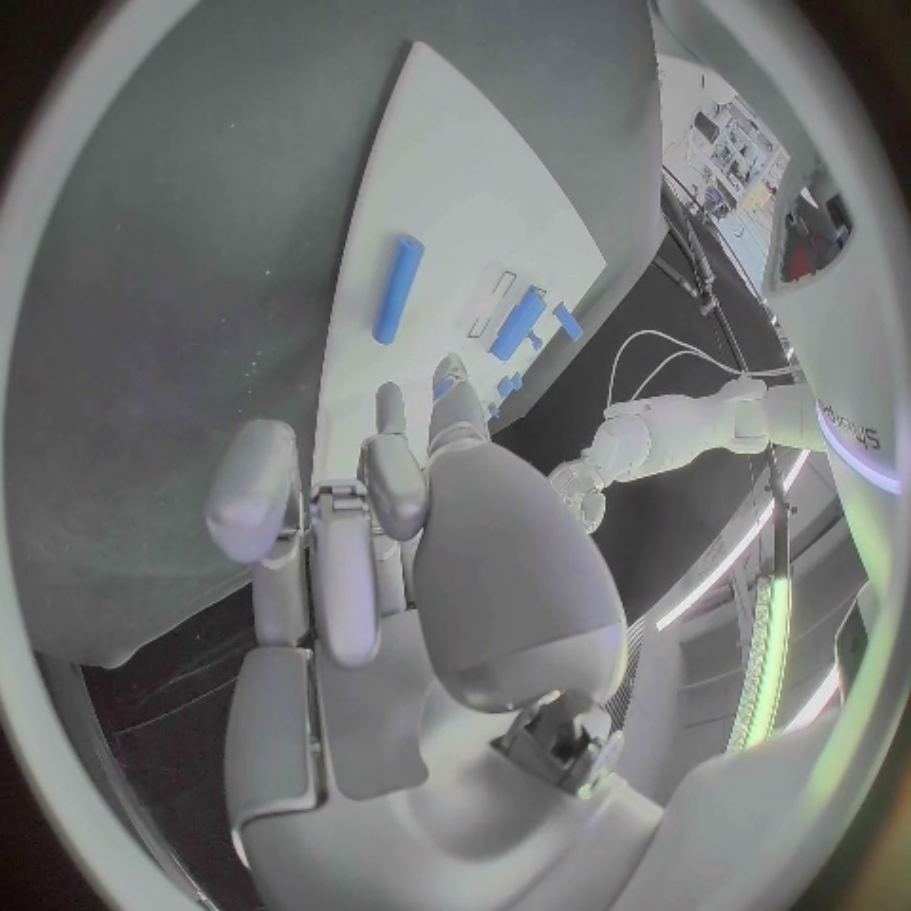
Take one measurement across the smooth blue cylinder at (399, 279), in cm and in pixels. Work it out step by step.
Actual span ≈ 5.1 cm
Edge pixels: (378, 342), (413, 238)
Span in pixels = √((413 − 378)² + (342 − 238)²) = 110 px
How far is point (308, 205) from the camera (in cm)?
7.5
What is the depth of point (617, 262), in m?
0.343
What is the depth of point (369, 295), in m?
0.126
